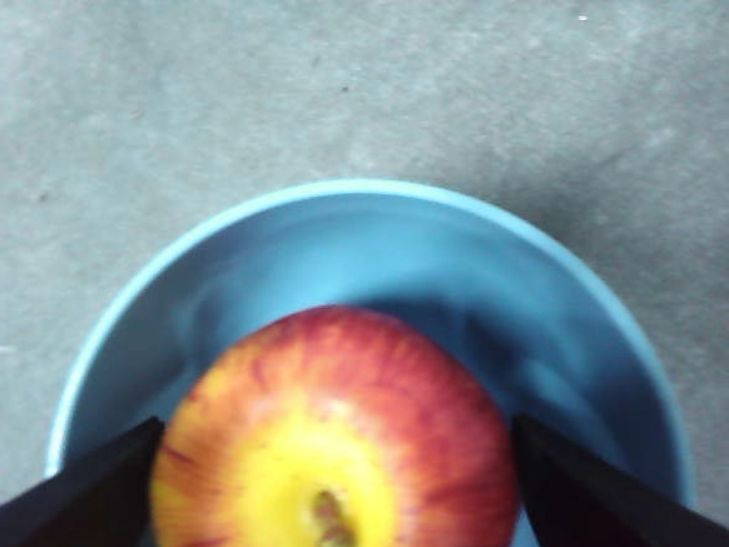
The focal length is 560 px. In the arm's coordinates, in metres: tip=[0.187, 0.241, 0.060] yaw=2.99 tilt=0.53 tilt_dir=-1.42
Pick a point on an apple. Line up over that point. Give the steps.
Apple: at (335, 457)
Going straight down, the gripper lands at: (342, 434)
Error right in the image: about 0.002 m
Error up in the image: about -0.001 m
Image right, in the arm's axes = (cos(yaw), sin(yaw)) = (cos(2.99), sin(2.99)) = (-0.989, 0.151)
Image up, in the arm's axes = (-sin(yaw), cos(yaw)) = (-0.151, -0.989)
Move = error right * image right + error up * image up = 0.002 * (-0.989, 0.151) + (-0.001) * (-0.151, -0.989) = (-0.002, 0.001) m
Goal = tip + move = (0.187, 0.241) + (-0.002, 0.001) = (0.185, 0.242) m
Length of the move = sqrt((-0.002)^2 + 0.001^2) = 0.002 m
Lined up before moving (within 0.02 m)? 0.002 < 0.02, so yes
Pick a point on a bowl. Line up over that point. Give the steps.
Bowl: at (341, 238)
Going straight down, the gripper lands at: (342, 434)
Error right in the image: about -0.002 m
Error up in the image: about 0.044 m
Image right, in the arm's axes = (cos(yaw), sin(yaw)) = (cos(2.99), sin(2.99)) = (-0.989, 0.151)
Image up, in the arm's axes = (-sin(yaw), cos(yaw)) = (-0.151, -0.989)
Move = error right * image right + error up * image up = -0.002 * (-0.989, 0.151) + 0.044 * (-0.151, -0.989) = (-0.005, -0.044) m
Goal = tip + move = (0.187, 0.241) + (-0.005, -0.044) = (0.182, 0.197) m
Length of the move = sqrt((-0.005)^2 + (-0.044)^2) = 0.044 m
Lined up before moving (within 0.02 m)? 0.044 >= 0.02, so no
